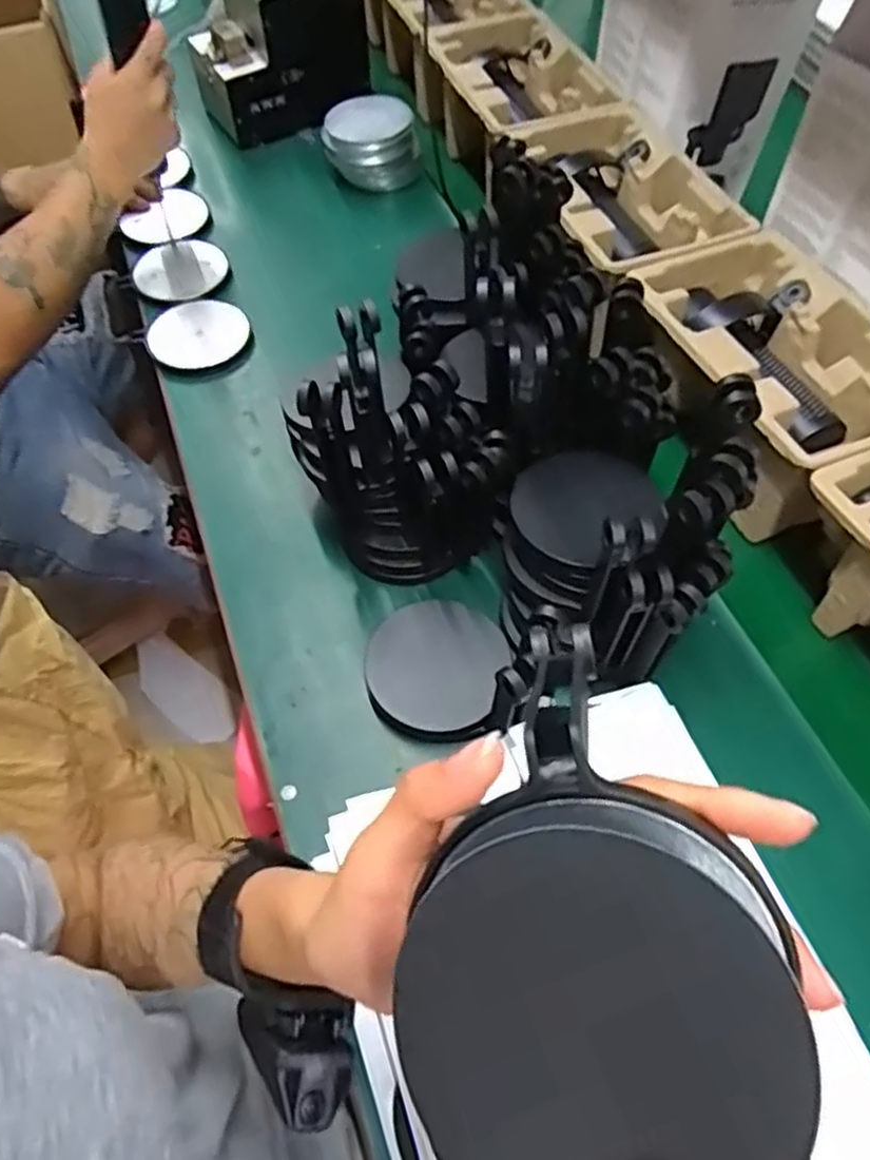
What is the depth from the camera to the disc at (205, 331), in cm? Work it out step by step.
Edges: (145, 336), (251, 336)
True size across the line of sight ≈ 10.5 cm
Size in pixels = 251 - 145 = 106 px
Focal length ≈ 760 px
Distance from the camera = focal length * true size / size in pixels = 760 * 10.5 / 106 = 75.3 cm
